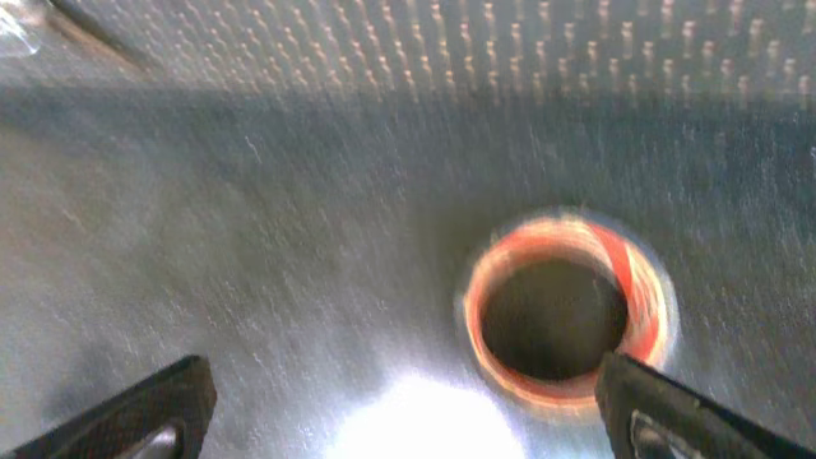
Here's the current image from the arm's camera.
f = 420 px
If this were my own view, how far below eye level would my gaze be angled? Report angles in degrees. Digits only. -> 68
